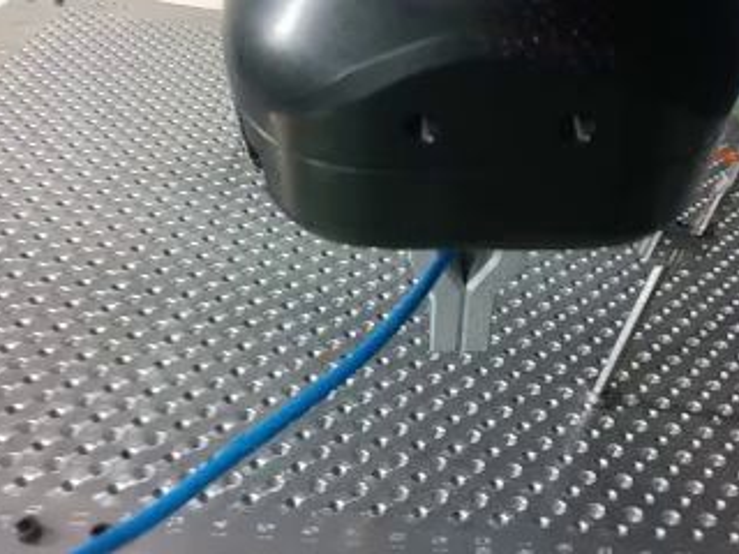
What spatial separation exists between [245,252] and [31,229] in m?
0.135

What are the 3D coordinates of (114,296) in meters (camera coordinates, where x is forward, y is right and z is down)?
(0.426, -0.151, 0.012)

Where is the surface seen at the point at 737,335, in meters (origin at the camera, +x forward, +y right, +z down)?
(0.473, 0.255, 0.041)

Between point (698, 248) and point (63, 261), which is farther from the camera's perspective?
point (63, 261)

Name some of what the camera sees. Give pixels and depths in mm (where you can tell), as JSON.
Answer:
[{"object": "perforated table", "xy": [121, 266], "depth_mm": 449}, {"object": "blue cable", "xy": [294, 409]}]

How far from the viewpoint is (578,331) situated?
459 millimetres

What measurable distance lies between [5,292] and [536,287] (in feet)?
1.098

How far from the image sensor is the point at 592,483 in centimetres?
35.7

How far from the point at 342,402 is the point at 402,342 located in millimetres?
63

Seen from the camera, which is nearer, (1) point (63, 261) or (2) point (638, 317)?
(2) point (638, 317)

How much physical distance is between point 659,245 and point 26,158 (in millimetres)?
444

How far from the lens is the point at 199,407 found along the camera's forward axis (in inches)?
14.44

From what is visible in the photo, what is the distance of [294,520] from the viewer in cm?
32.1

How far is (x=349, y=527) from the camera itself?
0.321m

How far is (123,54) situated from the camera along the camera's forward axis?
702mm

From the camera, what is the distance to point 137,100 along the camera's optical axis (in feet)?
2.063

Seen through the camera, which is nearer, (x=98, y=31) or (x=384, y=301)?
(x=384, y=301)

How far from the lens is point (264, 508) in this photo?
324 mm
